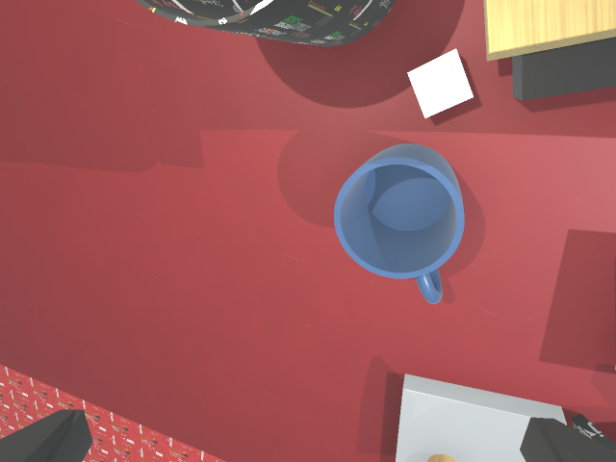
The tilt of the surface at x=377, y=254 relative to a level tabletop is 89 degrees.
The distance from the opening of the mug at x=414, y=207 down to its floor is 2.9 inches.
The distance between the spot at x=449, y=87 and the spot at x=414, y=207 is 3.9 inches.
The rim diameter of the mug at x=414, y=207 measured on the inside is 2.9 inches.
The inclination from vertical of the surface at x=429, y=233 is 4 degrees.
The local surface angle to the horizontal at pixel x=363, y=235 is 88 degrees.
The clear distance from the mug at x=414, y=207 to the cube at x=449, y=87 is 0.8 inches.
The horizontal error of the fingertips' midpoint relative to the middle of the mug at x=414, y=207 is 0.3 inches.
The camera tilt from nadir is 28 degrees.
